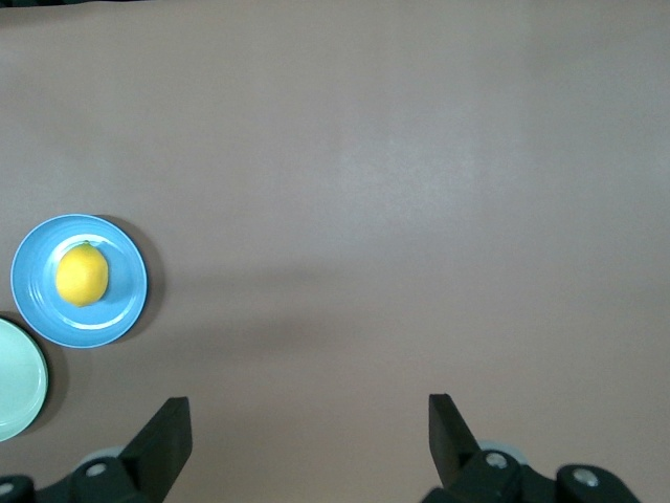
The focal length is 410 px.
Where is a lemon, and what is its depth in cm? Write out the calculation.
Position in the image: (83, 274)
Edges: (69, 251), (94, 301)
Size in the image = √((94 − 69)² + (301 − 251)²) = 56 px
Real size ≈ 7.7 cm
Distance from the camera = focal length × real size / size in the image = 410 × 7.7 / 56 = 56.4 cm
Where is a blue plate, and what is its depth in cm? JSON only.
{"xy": [123, 304], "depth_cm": 60.2}
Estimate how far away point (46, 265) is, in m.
0.597
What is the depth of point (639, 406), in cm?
62.1
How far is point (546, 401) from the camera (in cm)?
62.1
